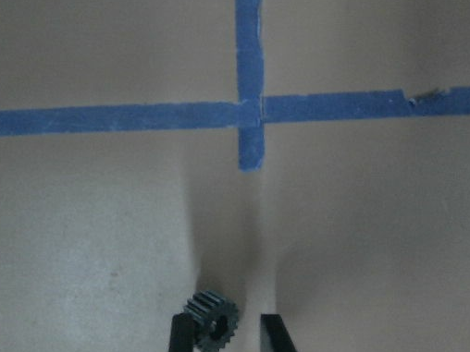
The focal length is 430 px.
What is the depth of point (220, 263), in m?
0.172
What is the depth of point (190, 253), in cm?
17.2
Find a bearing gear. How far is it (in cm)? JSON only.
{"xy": [215, 313], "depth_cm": 16.7}
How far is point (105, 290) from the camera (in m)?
0.177
